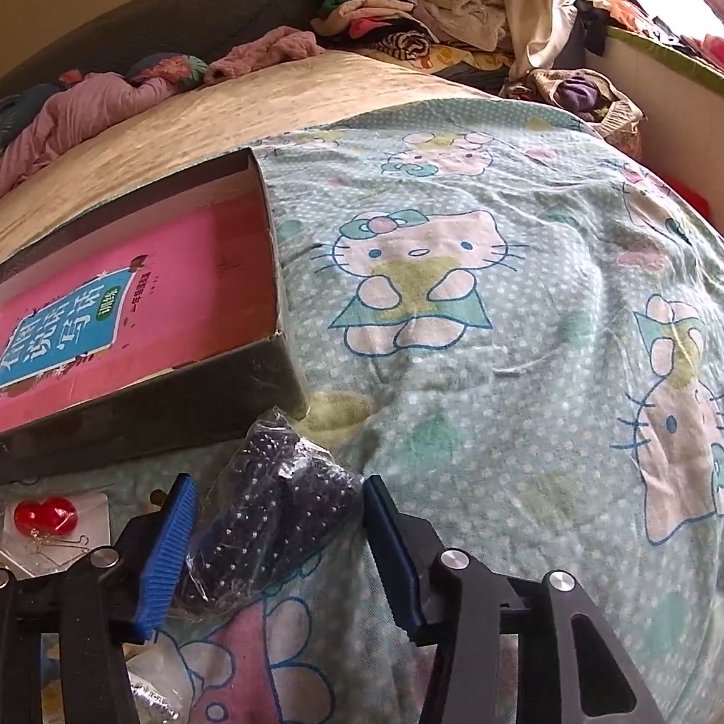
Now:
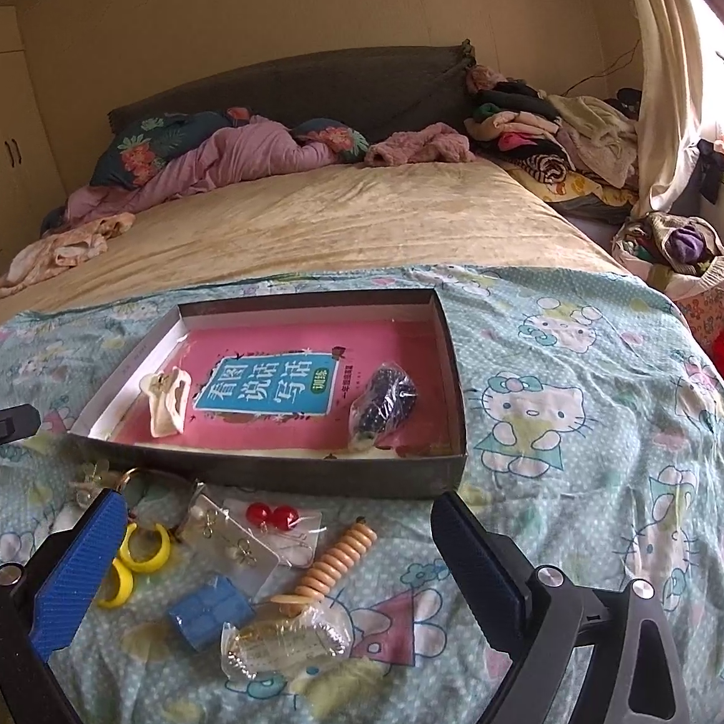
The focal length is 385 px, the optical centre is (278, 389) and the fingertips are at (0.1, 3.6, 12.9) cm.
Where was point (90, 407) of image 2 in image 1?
out of view
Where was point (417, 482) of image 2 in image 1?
[226, 407]
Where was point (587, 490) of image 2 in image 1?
[538, 355]
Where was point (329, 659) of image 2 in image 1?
out of view
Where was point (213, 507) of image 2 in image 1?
out of view
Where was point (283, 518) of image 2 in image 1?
[52, 516]
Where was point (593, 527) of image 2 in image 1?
[561, 416]
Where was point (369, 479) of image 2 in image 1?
[163, 421]
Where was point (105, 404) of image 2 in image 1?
out of view
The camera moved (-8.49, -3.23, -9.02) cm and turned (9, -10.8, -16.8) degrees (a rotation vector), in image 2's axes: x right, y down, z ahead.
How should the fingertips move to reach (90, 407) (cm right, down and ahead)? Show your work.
Same point in image 1: out of view, so can't triangulate
Estimated depth ≈ 31.8 cm
Right of the camera ≈ -17.1 cm
Down from the camera ≈ 1.6 cm
Offset = (right, down, depth) − fingertips = (-17.1, 1.6, 31.8) − (0.1, 3.6, 12.9) = (-17.2, -2.0, 18.9) cm
Between the fingers? no
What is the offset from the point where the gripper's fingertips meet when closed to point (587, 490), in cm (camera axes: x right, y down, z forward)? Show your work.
Same point in image 1: (538, 355)
Lens distortion: too large to triangulate
Estimated depth ≈ 19.2 cm
Right of the camera ≈ 21.0 cm
Down from the camera ≈ 6.9 cm
Offset = (right, down, depth) − fingertips = (21.0, 6.9, 19.2) − (0.1, 3.6, 12.9) = (20.9, 3.3, 6.3) cm
Between the fingers? no
